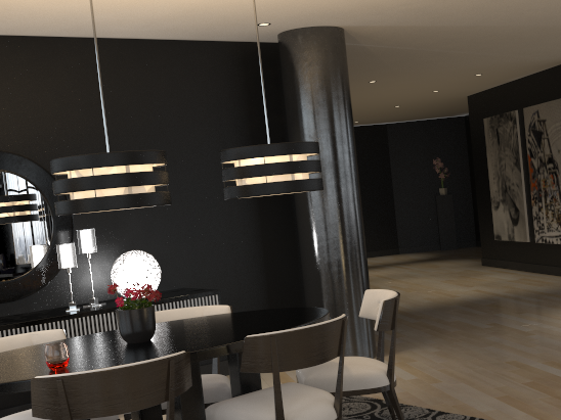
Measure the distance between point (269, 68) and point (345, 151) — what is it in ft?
3.48

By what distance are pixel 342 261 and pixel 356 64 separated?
3.09 metres

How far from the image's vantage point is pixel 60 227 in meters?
6.76

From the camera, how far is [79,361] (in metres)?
4.07

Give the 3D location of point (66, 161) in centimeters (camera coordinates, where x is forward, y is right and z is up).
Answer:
(423, -96, 22)

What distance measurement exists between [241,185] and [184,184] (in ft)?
8.77

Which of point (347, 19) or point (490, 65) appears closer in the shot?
point (347, 19)

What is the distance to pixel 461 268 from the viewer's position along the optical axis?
14.3 metres

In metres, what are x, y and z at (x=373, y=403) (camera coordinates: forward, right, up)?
(5.79, 0.60, -1.25)

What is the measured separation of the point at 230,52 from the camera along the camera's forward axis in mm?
7609

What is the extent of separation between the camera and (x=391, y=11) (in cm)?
692

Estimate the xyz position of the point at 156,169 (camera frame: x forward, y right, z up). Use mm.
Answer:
(7206, -960, 317)

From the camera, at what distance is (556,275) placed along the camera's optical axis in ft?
38.6

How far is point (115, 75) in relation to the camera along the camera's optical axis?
7.07 m

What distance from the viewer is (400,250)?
18.7 metres

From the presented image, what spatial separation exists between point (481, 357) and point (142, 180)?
3701mm

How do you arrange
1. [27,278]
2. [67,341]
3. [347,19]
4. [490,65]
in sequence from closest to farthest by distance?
[67,341] < [27,278] < [347,19] < [490,65]

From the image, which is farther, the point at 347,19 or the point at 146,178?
the point at 347,19

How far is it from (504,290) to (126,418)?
6.96 meters

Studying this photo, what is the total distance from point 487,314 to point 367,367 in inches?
178

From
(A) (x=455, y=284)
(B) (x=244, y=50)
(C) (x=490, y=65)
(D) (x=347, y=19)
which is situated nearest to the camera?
(D) (x=347, y=19)

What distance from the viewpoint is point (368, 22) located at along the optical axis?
7308 millimetres

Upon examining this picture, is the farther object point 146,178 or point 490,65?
point 490,65
